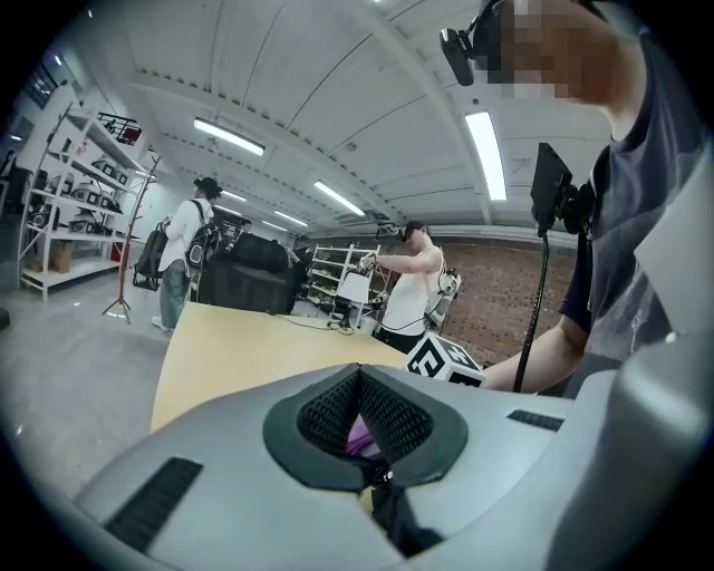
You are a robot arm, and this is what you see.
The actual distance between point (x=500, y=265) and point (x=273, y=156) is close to 4.7 metres.
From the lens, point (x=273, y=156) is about 2.6 metres away.
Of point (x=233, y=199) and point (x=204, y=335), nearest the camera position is point (x=204, y=335).
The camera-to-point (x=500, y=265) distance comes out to 2.4 metres.
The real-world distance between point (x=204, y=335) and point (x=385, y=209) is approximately 3.8 metres.
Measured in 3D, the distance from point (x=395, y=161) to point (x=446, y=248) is 2.0 metres.
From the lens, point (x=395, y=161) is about 2.2 metres away.
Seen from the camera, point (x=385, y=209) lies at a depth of 3.5 metres.
